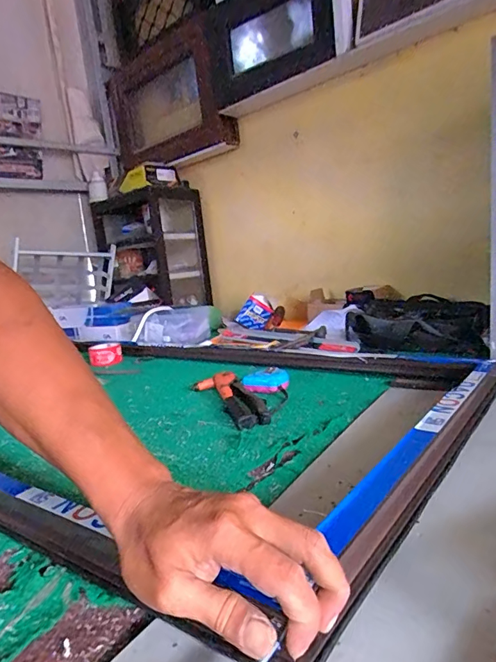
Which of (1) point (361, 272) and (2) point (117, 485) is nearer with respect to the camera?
(2) point (117, 485)

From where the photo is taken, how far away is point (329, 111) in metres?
1.104

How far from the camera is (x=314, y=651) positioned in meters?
0.250

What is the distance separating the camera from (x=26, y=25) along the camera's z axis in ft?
5.216

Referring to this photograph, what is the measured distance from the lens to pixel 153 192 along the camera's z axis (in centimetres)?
145.7

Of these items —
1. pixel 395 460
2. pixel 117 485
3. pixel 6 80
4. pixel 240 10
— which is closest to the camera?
pixel 117 485

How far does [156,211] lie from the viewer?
57.90 inches

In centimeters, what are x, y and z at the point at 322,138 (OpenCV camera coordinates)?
(20.0, -52.1, 117.9)

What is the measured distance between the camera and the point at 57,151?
1592 mm

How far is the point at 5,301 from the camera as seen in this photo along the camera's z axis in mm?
325

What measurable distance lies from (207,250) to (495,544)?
1428mm

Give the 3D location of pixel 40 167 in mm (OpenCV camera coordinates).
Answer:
(-737, -580, 1546)

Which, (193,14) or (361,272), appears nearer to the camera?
(361,272)

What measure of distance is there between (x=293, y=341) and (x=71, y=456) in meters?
0.798

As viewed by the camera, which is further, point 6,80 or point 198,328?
point 6,80

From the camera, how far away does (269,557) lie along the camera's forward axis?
24.3 cm

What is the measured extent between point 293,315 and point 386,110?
26.28 inches

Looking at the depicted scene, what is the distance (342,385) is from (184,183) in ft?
3.662

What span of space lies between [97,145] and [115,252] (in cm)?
39.9

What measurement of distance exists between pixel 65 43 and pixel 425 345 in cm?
167.6

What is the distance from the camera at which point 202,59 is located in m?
1.392

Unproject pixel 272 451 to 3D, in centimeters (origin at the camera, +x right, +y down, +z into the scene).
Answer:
(3.0, 14.9, 53.7)

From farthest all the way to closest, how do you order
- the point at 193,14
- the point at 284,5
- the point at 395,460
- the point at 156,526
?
the point at 193,14 → the point at 284,5 → the point at 395,460 → the point at 156,526
